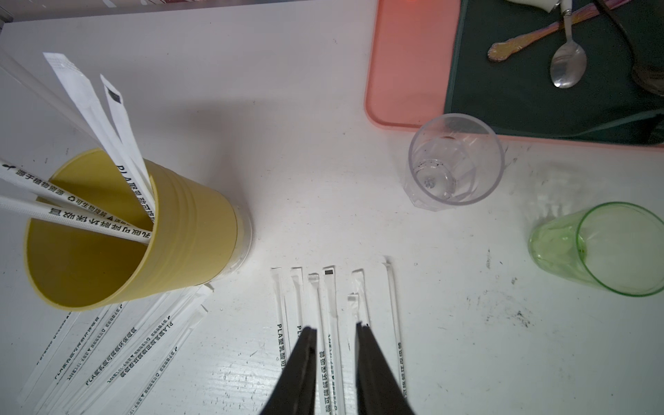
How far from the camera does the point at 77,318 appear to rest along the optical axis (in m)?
0.33

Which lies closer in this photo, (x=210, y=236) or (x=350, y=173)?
(x=210, y=236)

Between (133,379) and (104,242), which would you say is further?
(133,379)

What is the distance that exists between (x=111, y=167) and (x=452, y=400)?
1.324ft

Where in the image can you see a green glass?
(603, 247)

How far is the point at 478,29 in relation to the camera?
0.33m

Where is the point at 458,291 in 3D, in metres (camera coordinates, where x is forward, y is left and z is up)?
(0.276, -0.149, -0.096)

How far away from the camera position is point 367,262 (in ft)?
0.97

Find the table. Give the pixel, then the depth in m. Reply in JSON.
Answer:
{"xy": [311, 214], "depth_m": 0.315}

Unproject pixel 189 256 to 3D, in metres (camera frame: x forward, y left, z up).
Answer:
(0.201, 0.124, -0.041)

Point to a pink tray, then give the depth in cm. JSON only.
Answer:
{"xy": [406, 71], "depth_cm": 33.3}

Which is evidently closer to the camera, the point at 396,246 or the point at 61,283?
the point at 61,283

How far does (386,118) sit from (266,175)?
18.4 centimetres

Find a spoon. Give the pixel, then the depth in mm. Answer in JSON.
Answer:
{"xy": [567, 68], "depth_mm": 294}

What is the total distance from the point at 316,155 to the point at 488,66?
25.7cm

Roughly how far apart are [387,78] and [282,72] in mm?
160

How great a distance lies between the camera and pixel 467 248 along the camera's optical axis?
283 mm

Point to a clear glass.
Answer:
(454, 161)

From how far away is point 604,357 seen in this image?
0.25 meters

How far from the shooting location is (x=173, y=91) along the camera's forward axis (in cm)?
38.2

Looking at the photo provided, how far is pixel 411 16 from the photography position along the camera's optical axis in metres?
0.34

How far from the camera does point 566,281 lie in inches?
10.39
